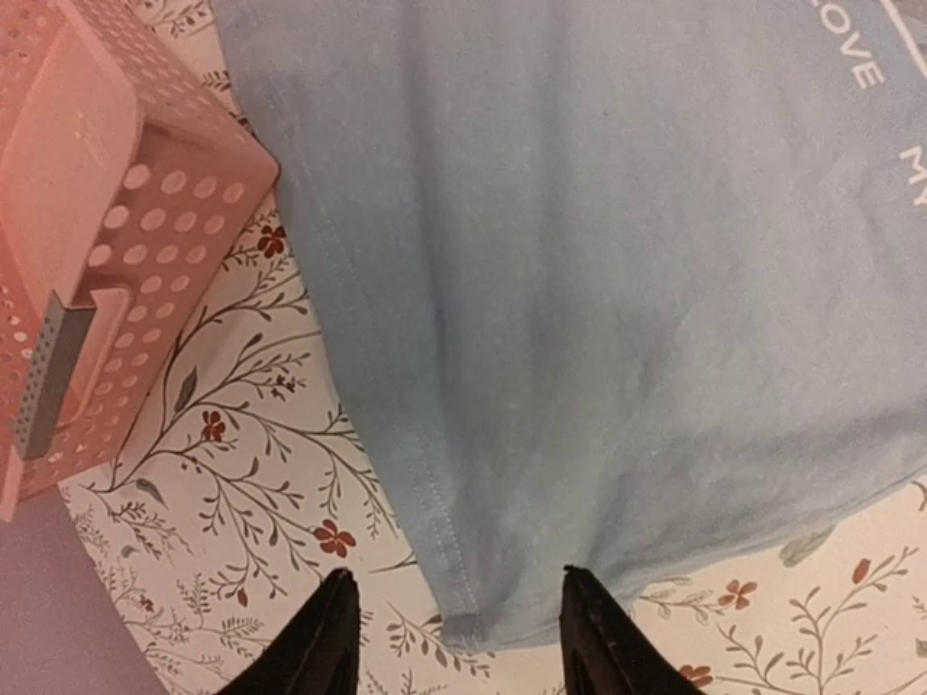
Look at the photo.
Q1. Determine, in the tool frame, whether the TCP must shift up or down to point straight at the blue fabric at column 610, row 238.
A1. up

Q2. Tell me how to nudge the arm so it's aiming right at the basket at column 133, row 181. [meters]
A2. 0.093 to the left, 0.079 up

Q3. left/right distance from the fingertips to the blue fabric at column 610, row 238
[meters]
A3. 0.048 to the right

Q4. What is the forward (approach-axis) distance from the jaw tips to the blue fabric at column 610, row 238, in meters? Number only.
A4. 0.089

